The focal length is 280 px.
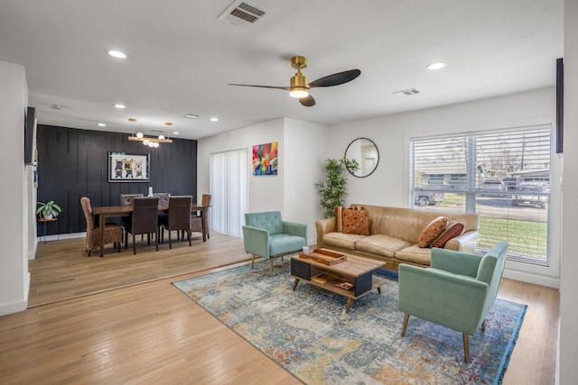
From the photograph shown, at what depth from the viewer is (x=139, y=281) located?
3723mm

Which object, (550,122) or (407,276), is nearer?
(407,276)

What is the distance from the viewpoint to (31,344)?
7.57 ft

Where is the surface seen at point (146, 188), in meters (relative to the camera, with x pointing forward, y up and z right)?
(7.57, 0.10, -3.87)

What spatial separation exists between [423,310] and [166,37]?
3.16 meters

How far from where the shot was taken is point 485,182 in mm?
4102

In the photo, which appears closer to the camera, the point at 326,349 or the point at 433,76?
the point at 326,349

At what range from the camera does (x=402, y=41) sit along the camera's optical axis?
2.41 metres

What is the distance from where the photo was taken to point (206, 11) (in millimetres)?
2004

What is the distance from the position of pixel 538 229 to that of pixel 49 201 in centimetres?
905

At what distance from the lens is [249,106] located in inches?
181

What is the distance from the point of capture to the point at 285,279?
3.85 meters

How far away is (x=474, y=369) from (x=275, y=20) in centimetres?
299

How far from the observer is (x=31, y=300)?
10.2 ft

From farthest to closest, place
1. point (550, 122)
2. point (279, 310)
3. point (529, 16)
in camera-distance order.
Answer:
point (550, 122) → point (279, 310) → point (529, 16)

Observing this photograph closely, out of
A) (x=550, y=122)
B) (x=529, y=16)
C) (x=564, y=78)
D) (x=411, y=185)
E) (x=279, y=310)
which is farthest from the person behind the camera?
(x=411, y=185)

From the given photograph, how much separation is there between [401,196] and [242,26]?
3.89 m

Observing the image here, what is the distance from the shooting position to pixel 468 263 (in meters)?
2.70

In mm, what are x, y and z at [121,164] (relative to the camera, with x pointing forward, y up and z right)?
(7145, 719, -4304)

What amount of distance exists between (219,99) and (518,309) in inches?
180

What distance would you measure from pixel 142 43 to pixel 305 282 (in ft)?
10.2

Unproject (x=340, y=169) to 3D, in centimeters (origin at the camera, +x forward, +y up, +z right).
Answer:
(578, 47, 108)

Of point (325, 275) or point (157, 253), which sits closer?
point (325, 275)
